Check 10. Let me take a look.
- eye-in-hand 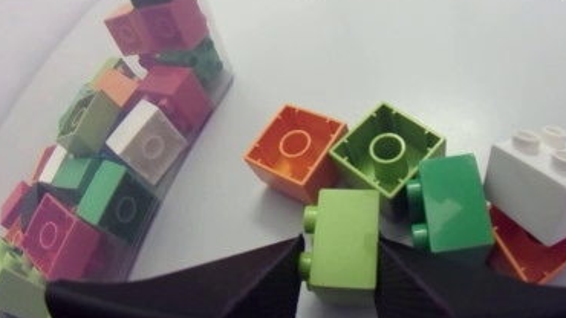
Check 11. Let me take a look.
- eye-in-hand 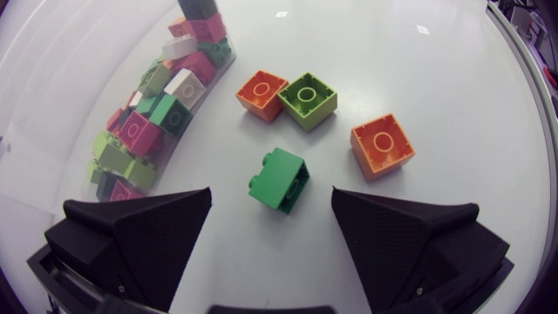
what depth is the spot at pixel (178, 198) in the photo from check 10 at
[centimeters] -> 17.5 centimetres
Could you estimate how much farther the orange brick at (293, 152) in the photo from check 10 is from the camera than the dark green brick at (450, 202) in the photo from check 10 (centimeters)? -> 5.1 centimetres
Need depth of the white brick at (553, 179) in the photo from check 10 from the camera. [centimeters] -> 6.8 centimetres
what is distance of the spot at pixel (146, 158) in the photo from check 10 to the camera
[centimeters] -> 16.0 centimetres
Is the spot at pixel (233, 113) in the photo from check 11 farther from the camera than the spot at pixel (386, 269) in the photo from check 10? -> yes
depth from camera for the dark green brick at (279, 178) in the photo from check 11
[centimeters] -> 10.5 centimetres
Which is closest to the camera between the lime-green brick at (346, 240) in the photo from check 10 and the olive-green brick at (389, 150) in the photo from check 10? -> the lime-green brick
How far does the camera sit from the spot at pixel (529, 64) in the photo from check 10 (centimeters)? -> 14.3 centimetres
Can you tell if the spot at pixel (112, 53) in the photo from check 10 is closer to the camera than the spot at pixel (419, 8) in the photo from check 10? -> yes
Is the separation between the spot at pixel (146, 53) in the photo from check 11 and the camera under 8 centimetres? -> no
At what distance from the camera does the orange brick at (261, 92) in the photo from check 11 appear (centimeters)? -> 15.8 centimetres
